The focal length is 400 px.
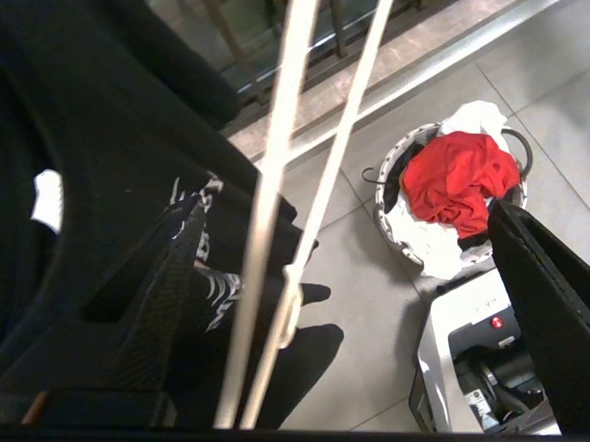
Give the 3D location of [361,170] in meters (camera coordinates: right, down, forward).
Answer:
(0.224, -0.171, 1.357)

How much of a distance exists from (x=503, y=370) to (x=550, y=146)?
2.422ft

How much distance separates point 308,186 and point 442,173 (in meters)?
0.56

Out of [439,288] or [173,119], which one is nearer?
[173,119]

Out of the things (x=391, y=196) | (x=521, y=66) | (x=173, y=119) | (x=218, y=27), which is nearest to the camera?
(x=173, y=119)

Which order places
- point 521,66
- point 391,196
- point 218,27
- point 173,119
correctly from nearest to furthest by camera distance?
point 173,119, point 218,27, point 391,196, point 521,66

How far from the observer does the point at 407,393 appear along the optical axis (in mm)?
1235

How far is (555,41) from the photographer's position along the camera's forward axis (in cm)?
129.8

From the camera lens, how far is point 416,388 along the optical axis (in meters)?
1.03

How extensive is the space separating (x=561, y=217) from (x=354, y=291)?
0.69 meters

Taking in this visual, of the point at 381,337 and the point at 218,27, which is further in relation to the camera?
the point at 381,337

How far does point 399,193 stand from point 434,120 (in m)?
0.45

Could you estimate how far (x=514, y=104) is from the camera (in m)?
1.30

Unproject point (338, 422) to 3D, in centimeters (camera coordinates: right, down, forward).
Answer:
(14.0, 64.0, 126.1)

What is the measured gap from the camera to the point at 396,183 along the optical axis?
1.04 metres

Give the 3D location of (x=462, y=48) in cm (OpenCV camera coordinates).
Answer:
(53.3, -55.0, 126.0)

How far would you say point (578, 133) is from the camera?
49.08 inches

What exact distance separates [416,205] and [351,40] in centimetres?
50.0

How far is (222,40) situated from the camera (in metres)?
0.87

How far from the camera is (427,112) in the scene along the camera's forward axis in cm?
134.5

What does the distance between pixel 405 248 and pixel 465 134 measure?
0.31 m

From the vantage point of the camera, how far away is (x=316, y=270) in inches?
52.61
